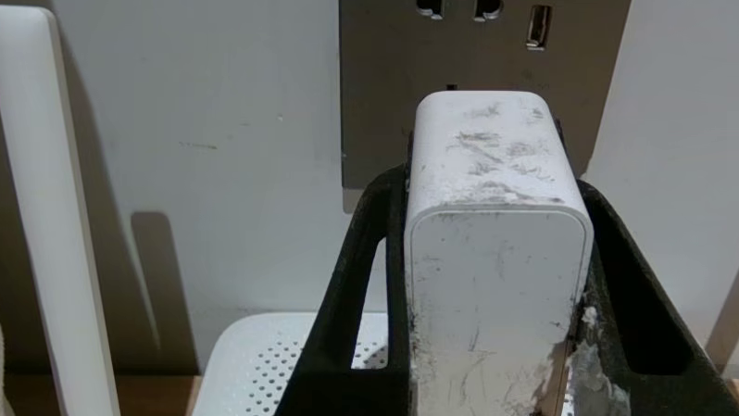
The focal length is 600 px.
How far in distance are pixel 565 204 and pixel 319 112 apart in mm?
130

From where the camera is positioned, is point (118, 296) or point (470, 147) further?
point (118, 296)

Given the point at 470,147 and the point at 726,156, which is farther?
the point at 726,156

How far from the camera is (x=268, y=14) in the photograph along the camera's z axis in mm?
189

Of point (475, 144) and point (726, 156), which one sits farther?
point (726, 156)

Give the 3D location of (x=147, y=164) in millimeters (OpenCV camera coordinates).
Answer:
(-79, -15, 224)

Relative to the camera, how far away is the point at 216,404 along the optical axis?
0.22m

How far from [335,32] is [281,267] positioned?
10.0 cm

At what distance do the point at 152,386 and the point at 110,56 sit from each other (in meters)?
0.15

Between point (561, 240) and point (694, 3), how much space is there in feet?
0.43

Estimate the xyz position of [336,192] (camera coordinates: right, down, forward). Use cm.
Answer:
(-1.1, -0.6, 22.6)

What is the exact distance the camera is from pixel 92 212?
23.8 cm

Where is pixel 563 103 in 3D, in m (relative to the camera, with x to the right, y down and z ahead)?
(0.064, -0.034, 0.192)

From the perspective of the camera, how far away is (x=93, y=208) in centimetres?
23.7

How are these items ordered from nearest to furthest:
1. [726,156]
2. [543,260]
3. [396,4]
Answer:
[543,260] < [396,4] < [726,156]

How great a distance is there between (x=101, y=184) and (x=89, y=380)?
3.33 inches

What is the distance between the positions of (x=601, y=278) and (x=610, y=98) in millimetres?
121

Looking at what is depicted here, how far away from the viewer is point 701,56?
0.616 feet

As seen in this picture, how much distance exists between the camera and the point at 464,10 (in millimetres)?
177

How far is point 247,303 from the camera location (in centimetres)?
26.0

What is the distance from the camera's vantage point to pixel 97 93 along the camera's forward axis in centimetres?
20.9

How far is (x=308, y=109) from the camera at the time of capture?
0.21m

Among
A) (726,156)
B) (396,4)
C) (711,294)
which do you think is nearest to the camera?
(396,4)
